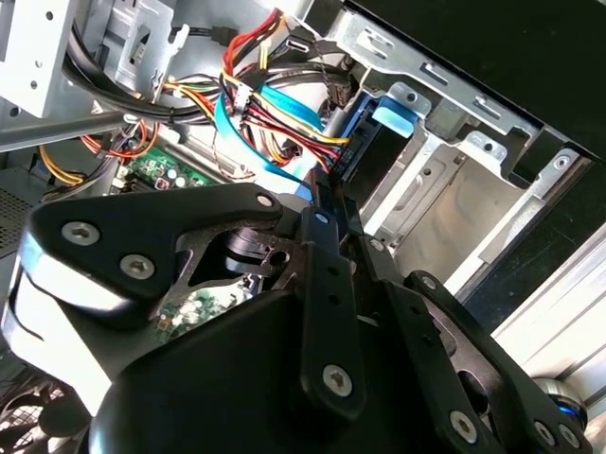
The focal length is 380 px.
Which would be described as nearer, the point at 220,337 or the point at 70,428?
the point at 220,337

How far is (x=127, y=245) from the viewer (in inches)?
2.95

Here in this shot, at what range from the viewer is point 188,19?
0.936 feet

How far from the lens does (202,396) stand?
60 millimetres

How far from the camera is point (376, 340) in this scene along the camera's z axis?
0.292 ft

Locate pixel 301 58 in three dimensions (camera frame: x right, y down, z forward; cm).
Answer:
(0.0, -10.2, 22.7)

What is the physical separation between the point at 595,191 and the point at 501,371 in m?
0.08

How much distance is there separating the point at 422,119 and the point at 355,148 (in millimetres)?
29

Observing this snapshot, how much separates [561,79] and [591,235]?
2.26 inches

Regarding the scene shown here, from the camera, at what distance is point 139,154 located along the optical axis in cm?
30.2

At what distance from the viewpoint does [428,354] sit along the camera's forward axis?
3.22 inches

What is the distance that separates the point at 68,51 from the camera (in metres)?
0.19

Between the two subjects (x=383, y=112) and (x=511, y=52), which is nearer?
(x=511, y=52)

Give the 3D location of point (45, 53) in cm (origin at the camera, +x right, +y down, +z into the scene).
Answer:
(-10.6, -7.2, 15.4)

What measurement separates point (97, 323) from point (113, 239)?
1.6cm

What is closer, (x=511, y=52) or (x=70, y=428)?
(x=511, y=52)

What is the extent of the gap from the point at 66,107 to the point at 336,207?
19.2cm

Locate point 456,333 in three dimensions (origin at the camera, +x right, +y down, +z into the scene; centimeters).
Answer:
(4.4, 3.1, 10.5)

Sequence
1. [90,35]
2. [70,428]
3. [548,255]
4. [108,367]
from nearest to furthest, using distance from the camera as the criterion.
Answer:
[108,367]
[548,255]
[90,35]
[70,428]

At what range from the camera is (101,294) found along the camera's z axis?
0.07 metres

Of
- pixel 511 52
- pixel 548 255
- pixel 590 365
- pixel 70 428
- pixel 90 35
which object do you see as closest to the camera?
pixel 511 52

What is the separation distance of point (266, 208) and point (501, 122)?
0.09 metres

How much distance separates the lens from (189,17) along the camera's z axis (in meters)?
0.28
